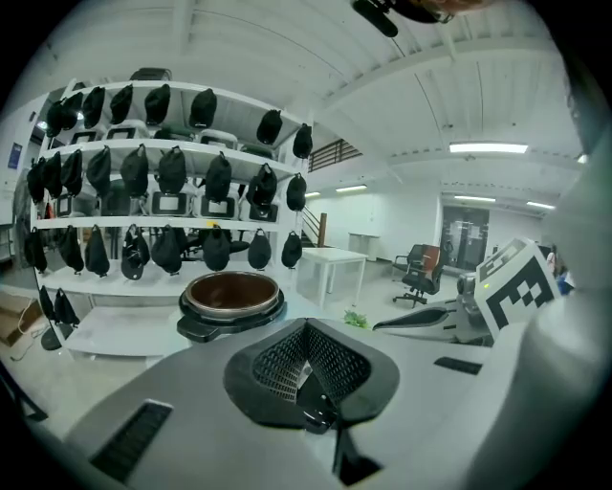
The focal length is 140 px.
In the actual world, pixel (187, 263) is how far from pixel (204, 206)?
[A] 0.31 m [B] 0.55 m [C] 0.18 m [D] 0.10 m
[B] 0.55 m

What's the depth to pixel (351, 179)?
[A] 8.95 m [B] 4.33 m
[B] 4.33 m

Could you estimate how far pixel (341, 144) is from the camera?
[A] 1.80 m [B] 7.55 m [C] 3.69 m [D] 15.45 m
[C] 3.69 m

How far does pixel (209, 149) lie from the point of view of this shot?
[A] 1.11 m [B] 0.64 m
[B] 0.64 m

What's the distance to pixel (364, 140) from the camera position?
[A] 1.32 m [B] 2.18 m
[B] 2.18 m

